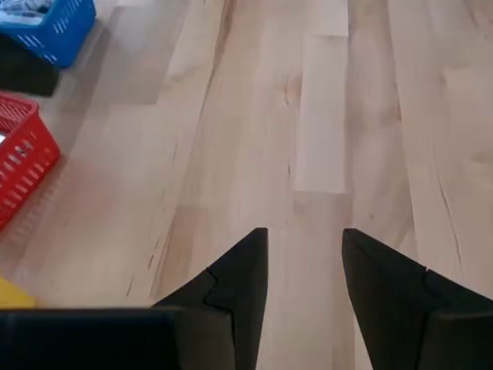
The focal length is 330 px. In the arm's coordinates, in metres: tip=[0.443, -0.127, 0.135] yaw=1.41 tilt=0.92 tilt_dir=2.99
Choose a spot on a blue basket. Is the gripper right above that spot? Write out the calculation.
Blue basket: pixel (53, 39)
Going straight down, the gripper lands at: (297, 326)
Offset right in the picture ≈ -0.227 m
Offset up in the picture ≈ 0.249 m
Picture right, in the arm's axes = (cos(yaw), sin(yaw)) = (cos(1.41), sin(1.41)) = (0.160, 0.987)
Picture up, in the arm's axes = (-sin(yaw), cos(yaw)) = (-0.987, 0.160)
Move = offset right × picture right + offset up × picture up = -0.227 × (0.160, 0.987) + 0.249 × (-0.987, 0.160) = (-0.282, -0.184) m
New position = tip + move = (0.443, -0.127) + (-0.282, -0.184) = (0.161, -0.311) m
Distance to move = √((-0.282)² + (-0.184)²) = 0.337 m
Lined up (within 0.02 m)? 0.337 ≥ 0.02, so no
